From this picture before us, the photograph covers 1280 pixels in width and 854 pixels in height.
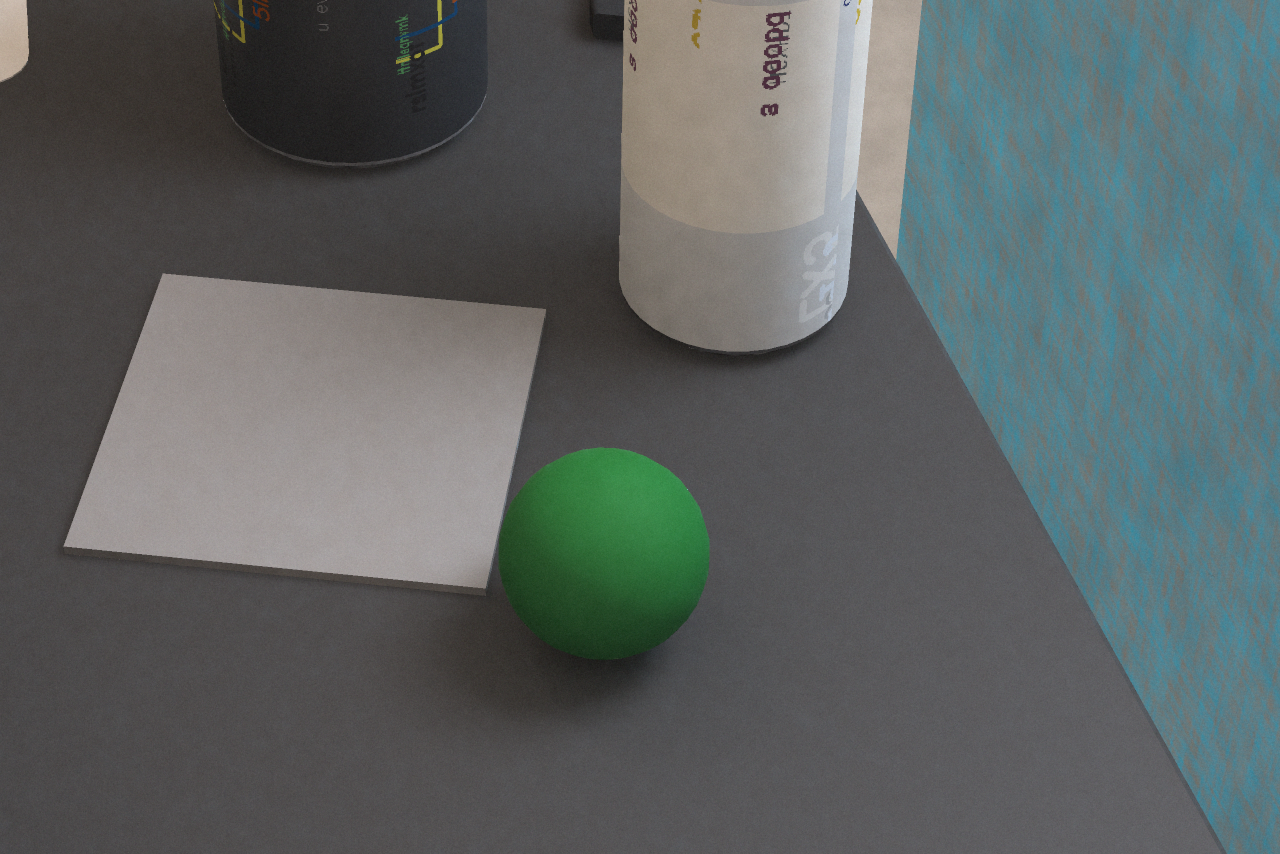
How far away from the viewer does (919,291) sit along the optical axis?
1.809 m

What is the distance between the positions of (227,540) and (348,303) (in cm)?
8.0

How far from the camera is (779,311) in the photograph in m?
0.675

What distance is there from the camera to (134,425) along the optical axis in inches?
26.12

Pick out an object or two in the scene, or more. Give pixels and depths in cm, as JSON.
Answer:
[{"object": "ball", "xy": [603, 553], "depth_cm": 58.9}]

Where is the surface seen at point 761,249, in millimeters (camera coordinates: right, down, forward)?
(27, -39, 661)

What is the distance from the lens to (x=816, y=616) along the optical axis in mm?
629

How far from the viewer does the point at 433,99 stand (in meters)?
0.725

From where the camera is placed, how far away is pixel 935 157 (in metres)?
1.737

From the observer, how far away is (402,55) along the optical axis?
2.332 feet

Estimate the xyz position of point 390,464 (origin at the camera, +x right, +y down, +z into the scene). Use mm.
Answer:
(-54, 8, 656)

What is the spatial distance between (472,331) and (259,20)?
0.299 feet

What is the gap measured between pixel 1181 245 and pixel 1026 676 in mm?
838

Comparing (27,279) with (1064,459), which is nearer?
(27,279)

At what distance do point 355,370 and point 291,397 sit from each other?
1.6 cm

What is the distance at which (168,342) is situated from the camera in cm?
68.4

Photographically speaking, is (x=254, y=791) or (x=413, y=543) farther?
(x=413, y=543)

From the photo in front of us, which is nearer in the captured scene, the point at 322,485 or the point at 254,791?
the point at 254,791
